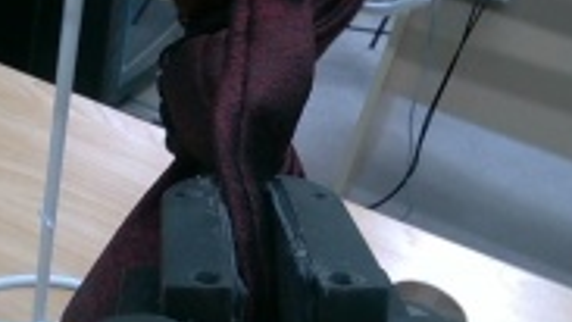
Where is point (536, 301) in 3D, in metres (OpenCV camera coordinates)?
(0.158, 0.091, 0.456)

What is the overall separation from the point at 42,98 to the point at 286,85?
0.447m

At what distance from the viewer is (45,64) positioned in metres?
1.396

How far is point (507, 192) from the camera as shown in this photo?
80.48 inches

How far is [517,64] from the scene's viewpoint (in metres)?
1.464

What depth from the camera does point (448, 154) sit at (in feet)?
6.993

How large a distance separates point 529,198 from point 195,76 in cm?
206.2

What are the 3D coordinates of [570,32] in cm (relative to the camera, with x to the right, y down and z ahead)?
(54.1, -24.5, 141.5)

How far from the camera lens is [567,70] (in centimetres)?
144.7

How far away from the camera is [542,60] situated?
1451 millimetres

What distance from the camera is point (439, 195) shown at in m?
1.937

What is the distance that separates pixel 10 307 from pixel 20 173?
12.2 centimetres

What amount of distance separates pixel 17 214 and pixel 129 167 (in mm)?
95

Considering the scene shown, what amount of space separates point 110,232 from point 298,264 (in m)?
0.337

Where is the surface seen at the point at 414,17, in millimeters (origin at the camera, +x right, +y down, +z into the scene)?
(261, -300, 1499)

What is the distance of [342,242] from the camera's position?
8.6 cm

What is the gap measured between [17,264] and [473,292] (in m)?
0.281

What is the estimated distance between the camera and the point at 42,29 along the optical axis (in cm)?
136.7
